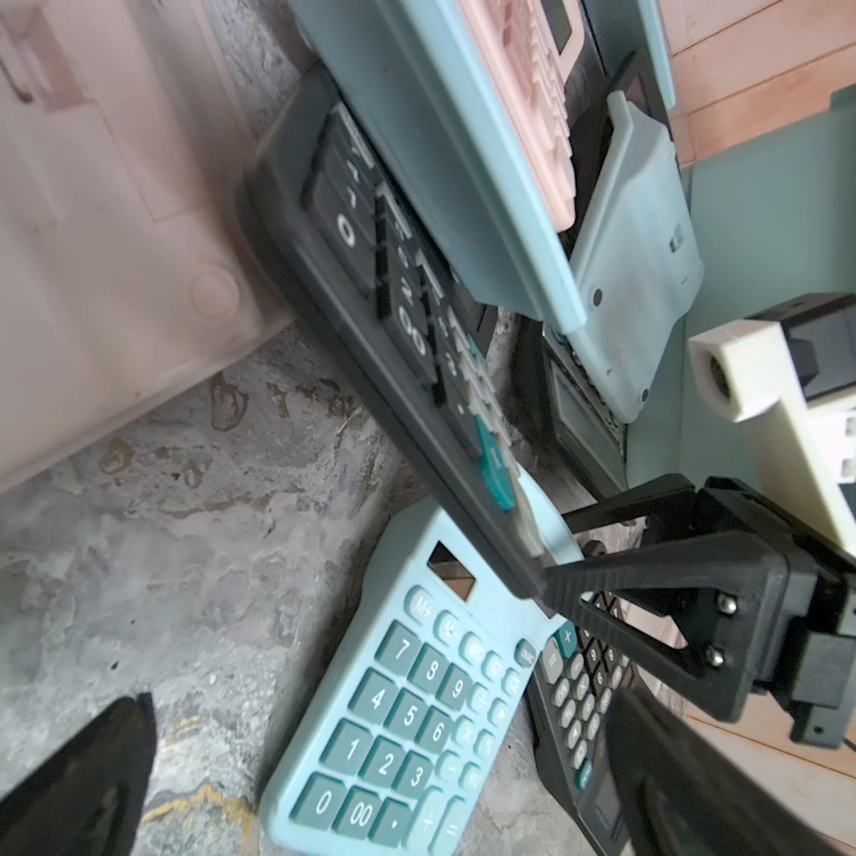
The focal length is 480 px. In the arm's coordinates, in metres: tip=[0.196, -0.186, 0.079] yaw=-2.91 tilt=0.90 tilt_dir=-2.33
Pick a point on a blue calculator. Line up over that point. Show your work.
Blue calculator: pixel (375, 786)
Spot straight below the gripper: (216, 618)
Offset right in the image ≈ 0.049 m
Offset up in the image ≈ -0.065 m
Image right, in the arm's axes = (cos(yaw), sin(yaw)) = (cos(-2.91), sin(-2.91)) = (-0.973, -0.230)
Image up, in the arm's axes = (-sin(yaw), cos(yaw)) = (0.230, -0.973)
Move = offset right · image right + offset up · image up = 0.049 · (-0.973, -0.230) + (-0.065) · (0.230, -0.973) = (-0.063, 0.052) m
New position = tip + move = (0.196, -0.186) + (-0.063, 0.052) = (0.133, -0.134) m
Distance to move = √((-0.063)² + 0.052²) = 0.082 m
Lined up already (within 0.02 m)? 0.082 ≥ 0.02, so no
